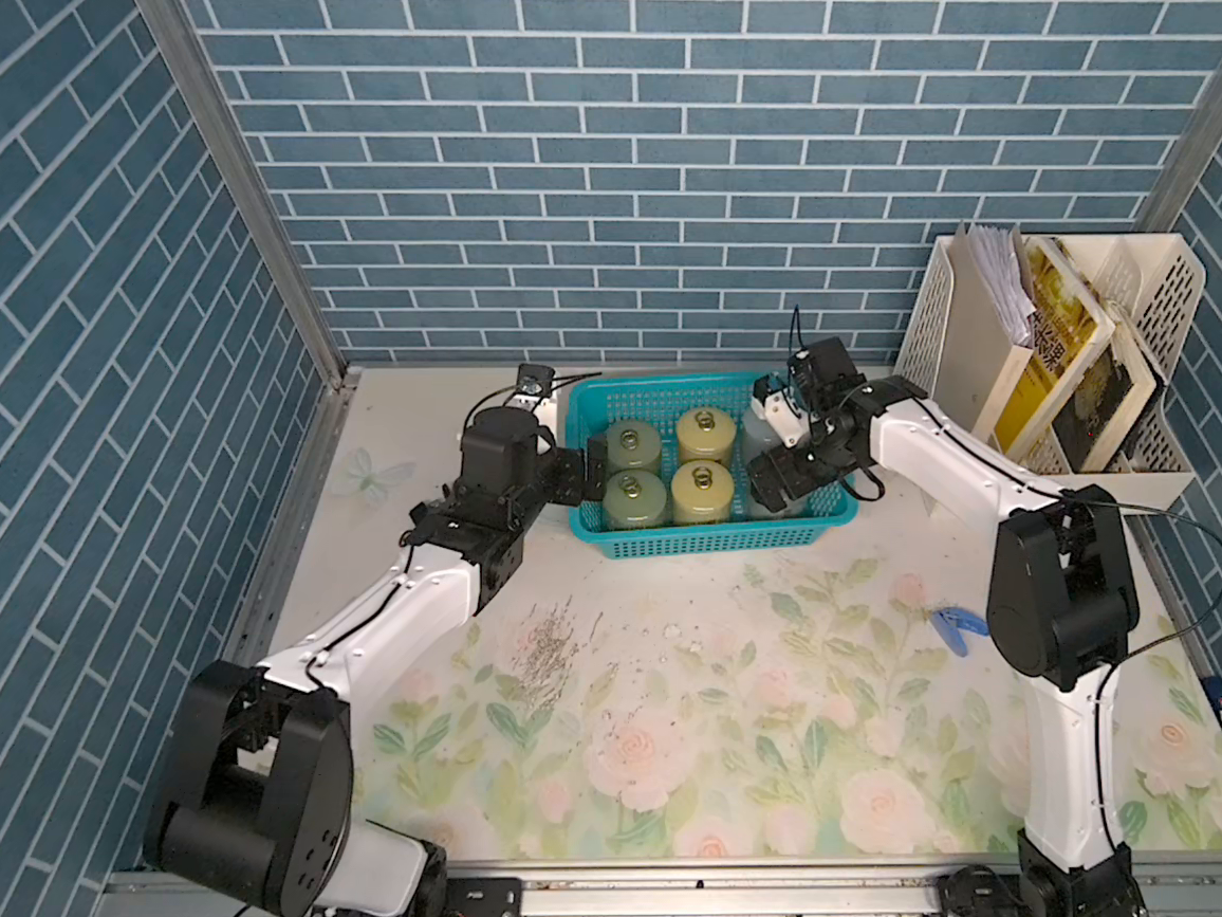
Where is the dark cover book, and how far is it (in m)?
(1116, 383), 0.954 m
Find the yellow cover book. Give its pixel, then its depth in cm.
(1071, 322), 94.6 cm
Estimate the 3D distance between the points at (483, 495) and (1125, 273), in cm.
86.4
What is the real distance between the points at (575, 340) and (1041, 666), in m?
0.865
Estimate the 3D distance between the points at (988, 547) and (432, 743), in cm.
63.6
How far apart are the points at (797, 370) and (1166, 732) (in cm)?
58.8
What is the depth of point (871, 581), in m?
0.995
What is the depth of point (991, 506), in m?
0.598
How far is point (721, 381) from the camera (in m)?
1.084
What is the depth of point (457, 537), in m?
0.641
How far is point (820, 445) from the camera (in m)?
0.833
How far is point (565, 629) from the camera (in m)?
0.953
